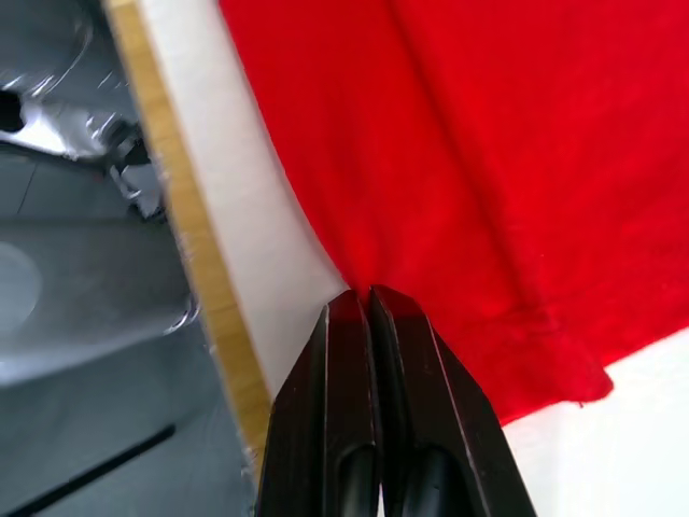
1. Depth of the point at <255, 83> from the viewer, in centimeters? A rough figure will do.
11 centimeters, roughly.
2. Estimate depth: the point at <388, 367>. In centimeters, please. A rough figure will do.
Approximately 7 centimeters.
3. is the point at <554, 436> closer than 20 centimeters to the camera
Yes.
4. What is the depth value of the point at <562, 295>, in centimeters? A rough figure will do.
Depth: 10 centimeters.
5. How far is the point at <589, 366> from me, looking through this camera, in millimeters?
Roughly 93 millimeters from the viewpoint.
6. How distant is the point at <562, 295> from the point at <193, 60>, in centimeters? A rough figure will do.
It's about 11 centimeters.
